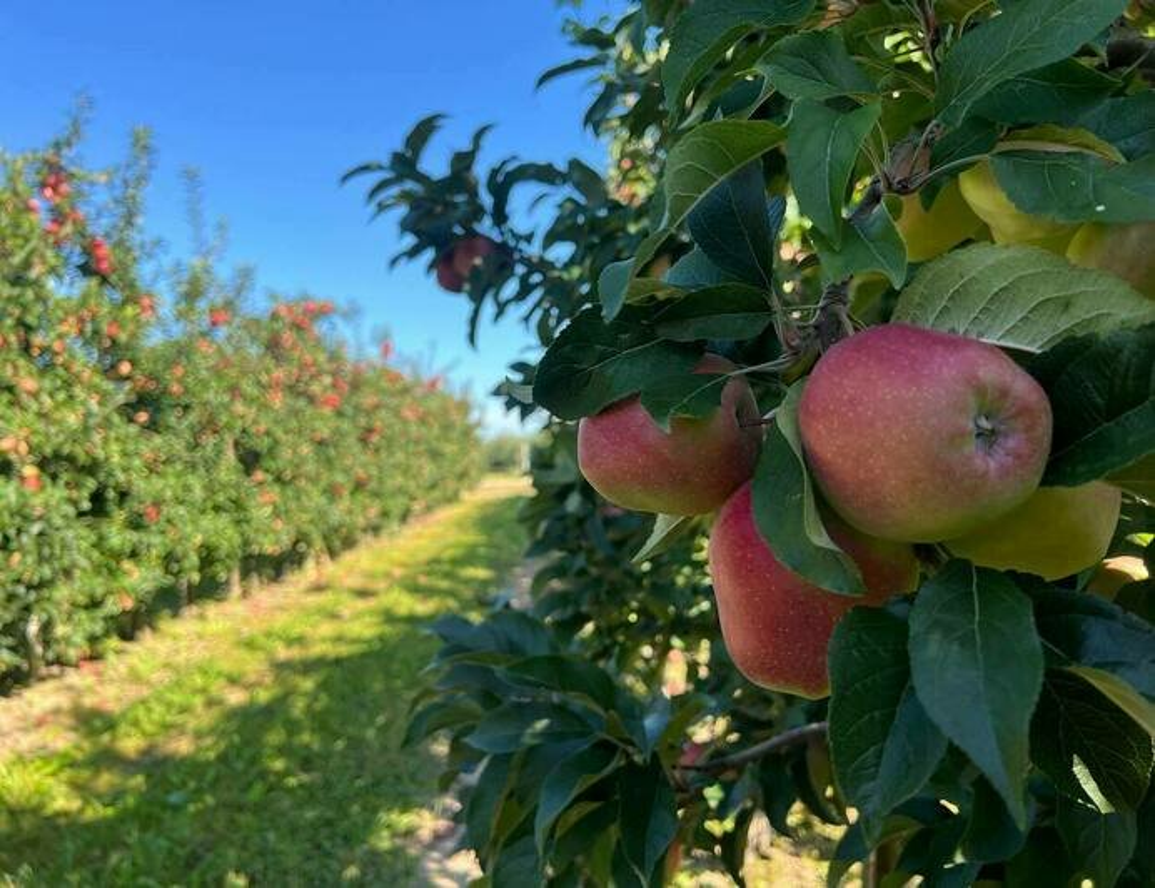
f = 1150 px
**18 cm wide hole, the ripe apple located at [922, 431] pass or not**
Yep.

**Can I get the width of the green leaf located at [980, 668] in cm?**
3.6

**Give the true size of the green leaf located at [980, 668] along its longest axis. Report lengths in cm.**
7.5

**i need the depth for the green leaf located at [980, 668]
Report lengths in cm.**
32.4

